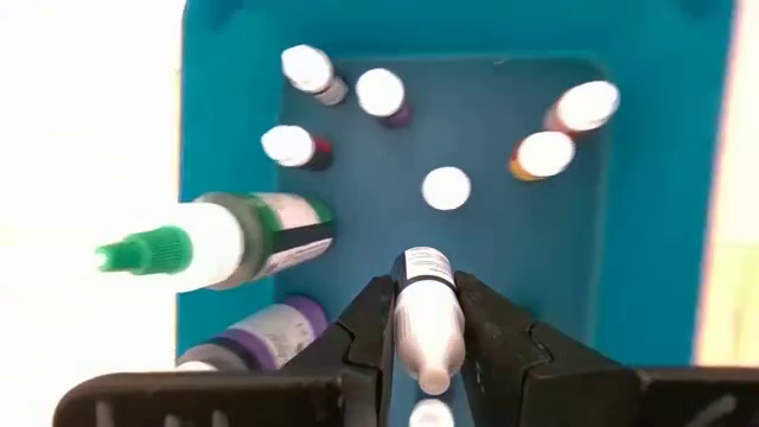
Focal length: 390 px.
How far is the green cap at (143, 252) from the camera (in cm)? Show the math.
Physical size ≈ 1.1 cm
Edge pixels: (143, 232), (145, 274)
Apparent size = √((145 − 143)² + (274 − 232)²) = 42 px
Depth = focal length × physical size / apparent size = 390 × 1.1 / 42 = 10.2 cm
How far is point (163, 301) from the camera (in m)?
0.229
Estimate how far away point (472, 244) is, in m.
0.192
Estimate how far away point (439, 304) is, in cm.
8.3
